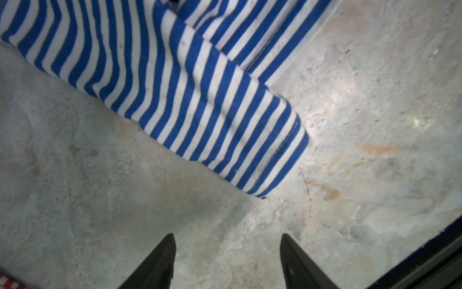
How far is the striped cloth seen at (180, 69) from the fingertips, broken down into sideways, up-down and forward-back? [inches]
left by 1.0 inches, up by 3.3 inches and forward by 1.6 inches
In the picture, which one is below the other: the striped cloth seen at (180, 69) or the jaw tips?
the jaw tips
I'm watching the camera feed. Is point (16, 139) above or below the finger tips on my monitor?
above
